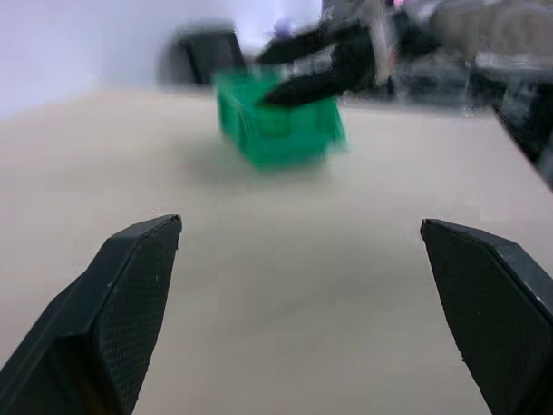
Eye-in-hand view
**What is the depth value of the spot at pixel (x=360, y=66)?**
328 mm

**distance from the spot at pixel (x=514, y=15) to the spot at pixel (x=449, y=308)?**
378 mm

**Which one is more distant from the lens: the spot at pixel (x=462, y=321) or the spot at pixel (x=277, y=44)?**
the spot at pixel (x=277, y=44)

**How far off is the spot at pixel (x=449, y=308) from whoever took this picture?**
86 mm

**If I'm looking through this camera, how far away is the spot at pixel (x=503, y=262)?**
69 mm

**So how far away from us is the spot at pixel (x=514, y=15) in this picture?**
340 mm

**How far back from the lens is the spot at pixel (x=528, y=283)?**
63 mm

